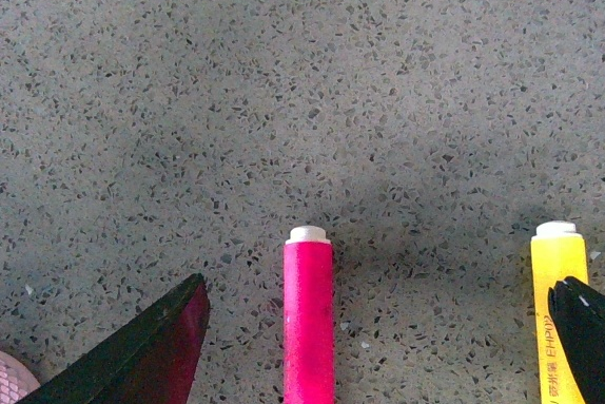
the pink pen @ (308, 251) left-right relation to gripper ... Left
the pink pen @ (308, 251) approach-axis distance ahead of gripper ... 2.8 centimeters
